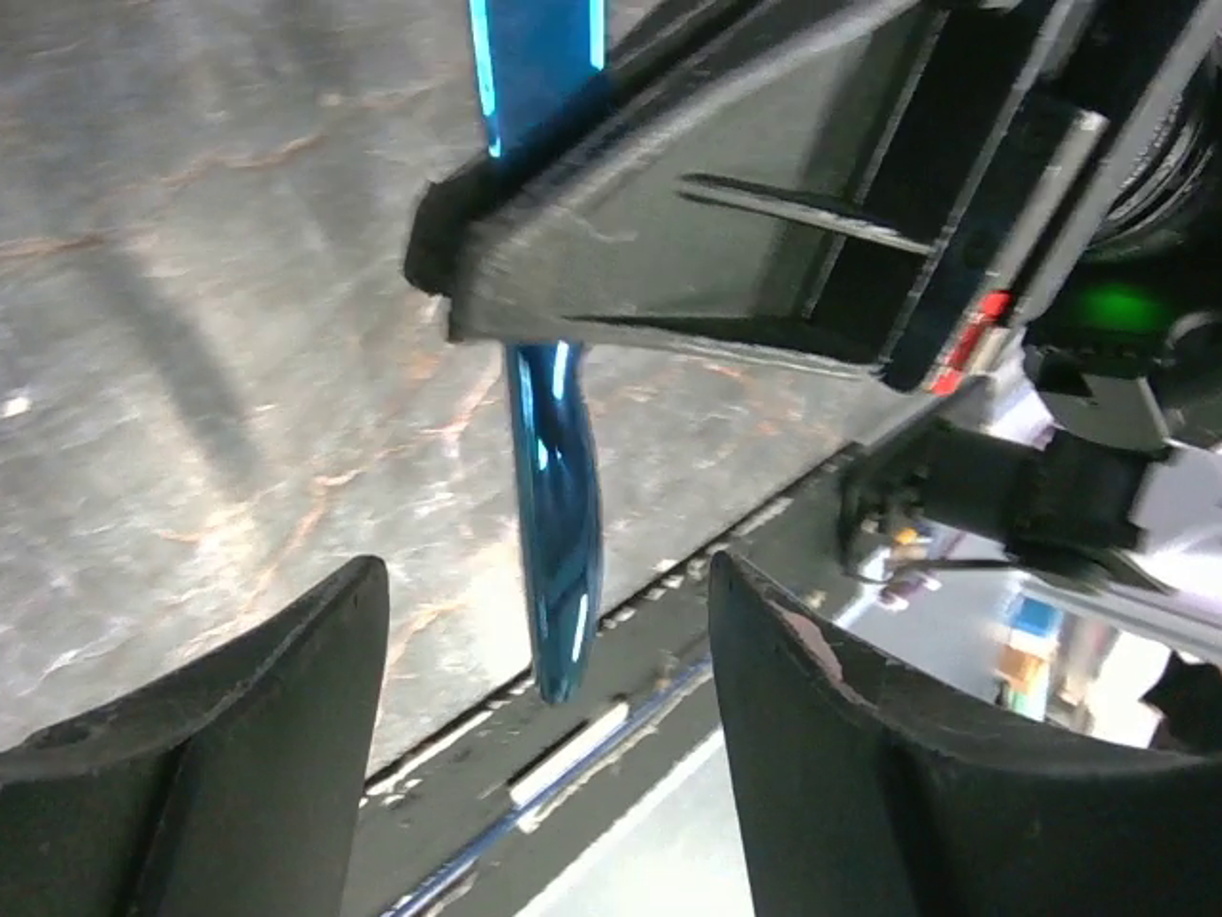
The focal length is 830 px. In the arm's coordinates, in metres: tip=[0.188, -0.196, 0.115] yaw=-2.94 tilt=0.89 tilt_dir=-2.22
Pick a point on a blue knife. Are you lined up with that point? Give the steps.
Blue knife: at (516, 77)
Going straight down, the gripper lands at: (273, 431)
Offset right in the picture ≈ -0.014 m, ignoring height (the point only appears right of the landing spot because of the viewpoint)
Offset up in the picture ≈ 0.078 m
Picture right, in the arm's axes = (cos(yaw), sin(yaw)) = (cos(-2.94), sin(-2.94)) = (-0.980, -0.200)
Picture up, in the arm's axes = (-sin(yaw), cos(yaw)) = (0.200, -0.980)
Move = offset right × picture right + offset up × picture up = -0.014 × (-0.980, -0.200) + 0.078 × (0.200, -0.980) = (0.029, -0.074) m
Goal = tip + move = (0.188, -0.196) + (0.029, -0.074) = (0.217, -0.270) m
Length of the move = √(0.029² + (-0.074)²) = 0.079 m
Lined up (within 0.02 m)? 0.079 ≥ 0.02, so no
